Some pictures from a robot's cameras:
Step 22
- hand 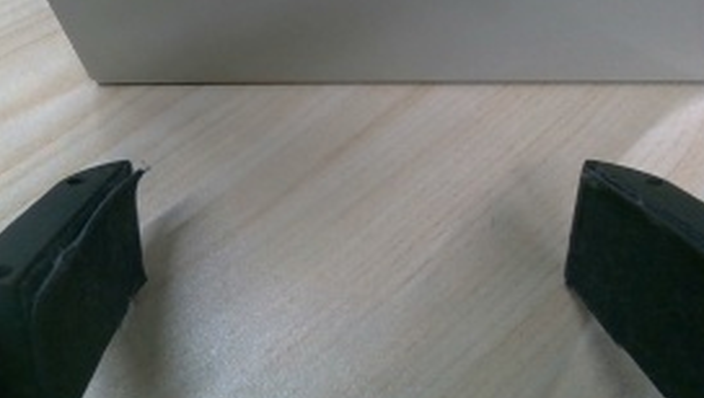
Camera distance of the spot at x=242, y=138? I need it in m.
0.116 meters
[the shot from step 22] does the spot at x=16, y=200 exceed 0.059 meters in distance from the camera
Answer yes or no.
yes
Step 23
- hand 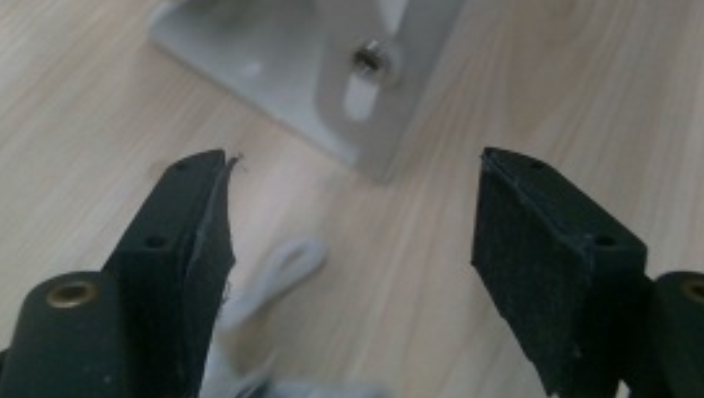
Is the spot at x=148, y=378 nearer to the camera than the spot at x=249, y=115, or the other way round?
the spot at x=148, y=378
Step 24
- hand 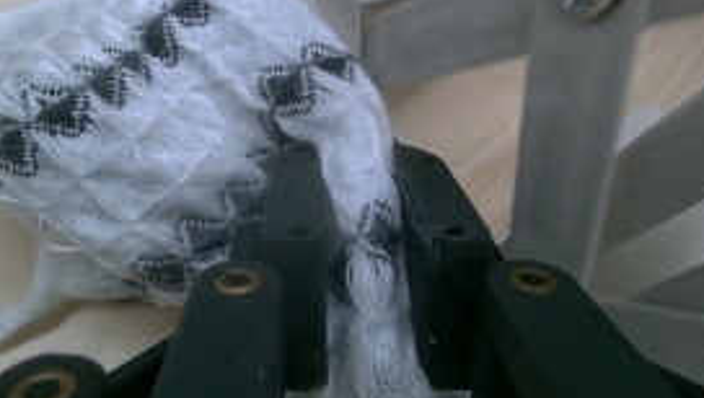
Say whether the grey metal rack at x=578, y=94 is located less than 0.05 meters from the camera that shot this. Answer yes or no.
no
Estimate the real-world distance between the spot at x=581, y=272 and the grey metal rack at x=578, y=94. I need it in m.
0.023 meters
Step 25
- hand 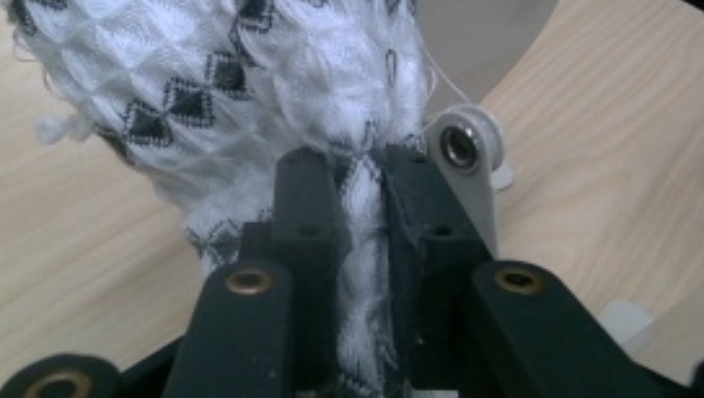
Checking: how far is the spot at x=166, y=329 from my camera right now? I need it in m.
0.224 meters
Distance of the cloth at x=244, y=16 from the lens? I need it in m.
0.098 meters
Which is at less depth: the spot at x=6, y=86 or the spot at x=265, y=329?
the spot at x=265, y=329
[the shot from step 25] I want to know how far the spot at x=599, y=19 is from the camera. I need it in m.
0.400 meters
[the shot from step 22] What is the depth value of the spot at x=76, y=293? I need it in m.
0.066 meters
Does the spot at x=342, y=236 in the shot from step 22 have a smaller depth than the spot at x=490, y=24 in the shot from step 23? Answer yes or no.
yes
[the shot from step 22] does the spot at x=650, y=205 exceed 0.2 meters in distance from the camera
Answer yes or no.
no
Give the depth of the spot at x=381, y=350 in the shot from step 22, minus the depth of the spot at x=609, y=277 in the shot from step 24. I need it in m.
-0.069 meters
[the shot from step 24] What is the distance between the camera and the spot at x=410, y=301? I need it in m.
0.091 meters
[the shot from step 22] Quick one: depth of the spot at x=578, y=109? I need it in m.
0.126 meters
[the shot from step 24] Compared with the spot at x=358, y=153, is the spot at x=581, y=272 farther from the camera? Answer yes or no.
no
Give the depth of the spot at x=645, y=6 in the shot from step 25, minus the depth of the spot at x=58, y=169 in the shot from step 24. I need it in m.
0.328 meters
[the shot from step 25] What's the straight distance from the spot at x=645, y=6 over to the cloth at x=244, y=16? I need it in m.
0.408 meters
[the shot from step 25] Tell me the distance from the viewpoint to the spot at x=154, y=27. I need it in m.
0.106 meters
